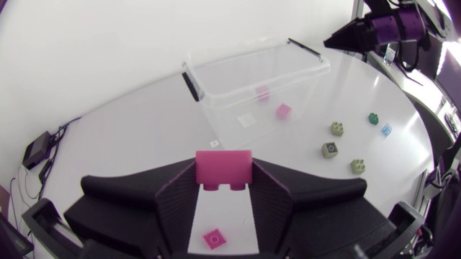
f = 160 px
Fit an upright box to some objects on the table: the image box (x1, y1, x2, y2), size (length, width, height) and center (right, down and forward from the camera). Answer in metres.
- olive green toy brick: [322, 142, 339, 158]; [0.036, 0.032, 0.022]; [0.234, 0.056, 0.335] m

